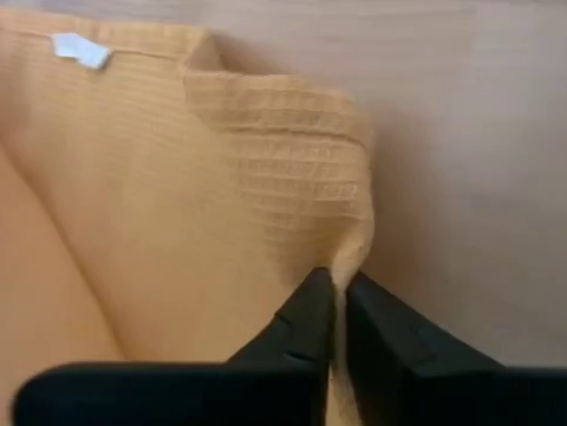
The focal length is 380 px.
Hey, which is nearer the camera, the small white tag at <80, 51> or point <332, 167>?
point <332, 167>

